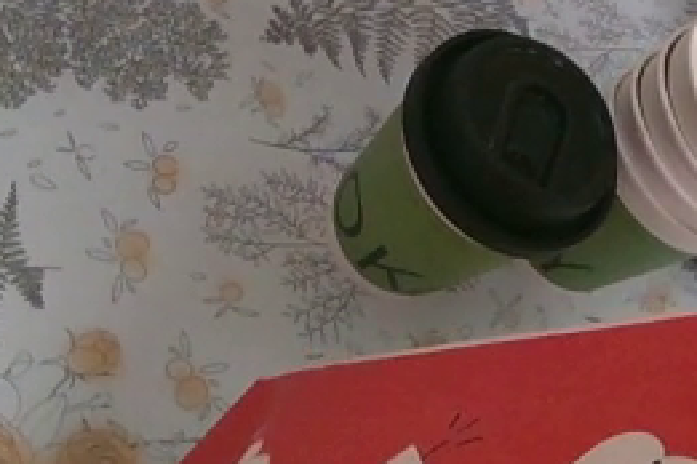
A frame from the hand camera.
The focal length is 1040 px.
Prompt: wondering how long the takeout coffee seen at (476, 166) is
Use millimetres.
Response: 118

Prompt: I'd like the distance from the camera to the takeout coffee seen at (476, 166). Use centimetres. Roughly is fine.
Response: 35

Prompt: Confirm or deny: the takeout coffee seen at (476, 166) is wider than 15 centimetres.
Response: Nope.

